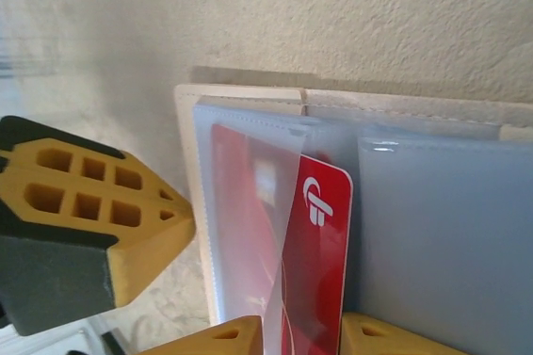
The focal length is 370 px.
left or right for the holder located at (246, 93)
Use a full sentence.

The holder located at (246, 93) lies to the gripper's left.

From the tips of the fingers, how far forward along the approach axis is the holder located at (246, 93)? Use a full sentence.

The remaining forward travel before the fingers are even with the holder located at (246, 93) is 4.0 cm.

